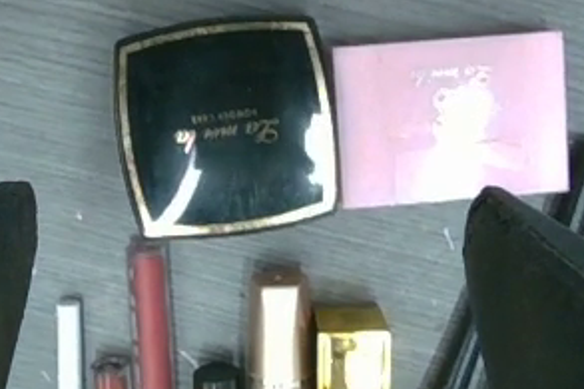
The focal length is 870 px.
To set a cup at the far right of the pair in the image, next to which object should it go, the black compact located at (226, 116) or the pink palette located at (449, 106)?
The pink palette
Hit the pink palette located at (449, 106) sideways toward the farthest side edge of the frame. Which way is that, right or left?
Left
